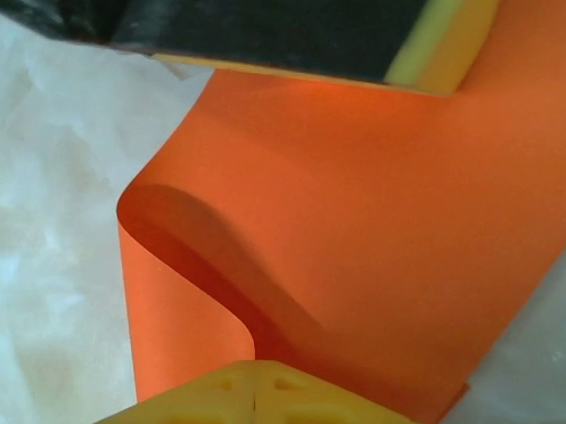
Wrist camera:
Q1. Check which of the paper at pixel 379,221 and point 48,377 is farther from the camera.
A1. point 48,377

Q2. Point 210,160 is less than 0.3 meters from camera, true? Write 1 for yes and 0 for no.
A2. 1

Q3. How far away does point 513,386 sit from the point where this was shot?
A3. 9.1 centimeters

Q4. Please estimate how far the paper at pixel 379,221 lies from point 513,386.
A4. 4.2 centimeters

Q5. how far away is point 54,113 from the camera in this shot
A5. 14.5 centimeters

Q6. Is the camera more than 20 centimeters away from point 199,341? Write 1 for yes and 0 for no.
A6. 0

